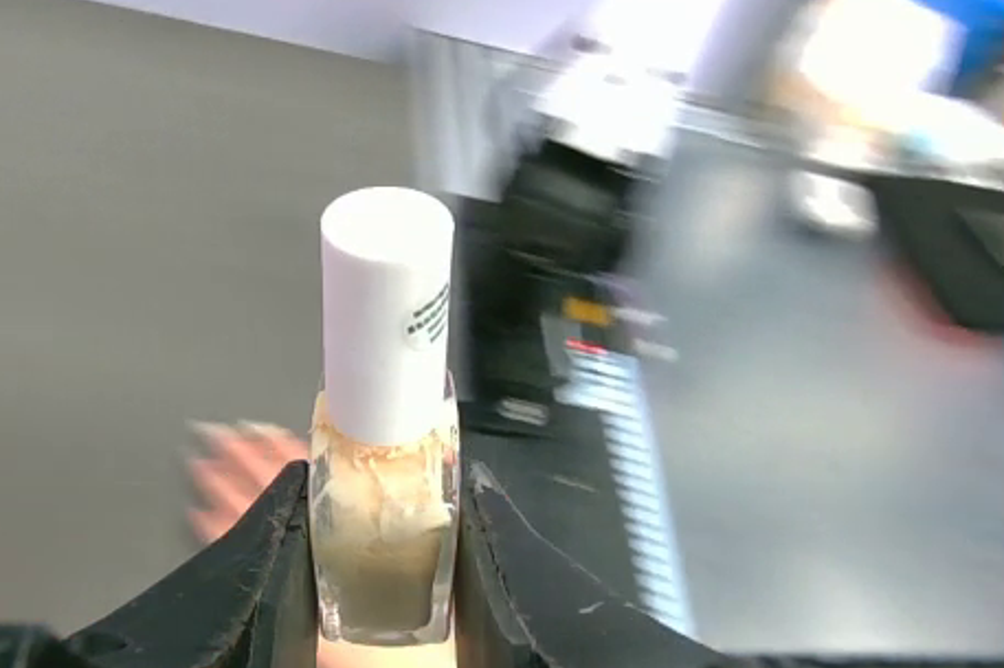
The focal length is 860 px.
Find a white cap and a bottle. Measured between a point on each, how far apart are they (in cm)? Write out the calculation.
White cap: at (385, 238), depth ≈ 9.6 cm
Bottle: at (385, 475), depth ≈ 11.2 cm
Difference in the image plane ≈ 2.8 cm
Depth difference = 11.2 − 9.6 = 1.6 cm
Straight-line distance = √(difference in the image plane² + depth difference²) = √(2.8² + 1.6²) = 3.2 cm
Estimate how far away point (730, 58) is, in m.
0.765
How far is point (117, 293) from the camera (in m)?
0.503
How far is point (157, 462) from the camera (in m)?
0.447
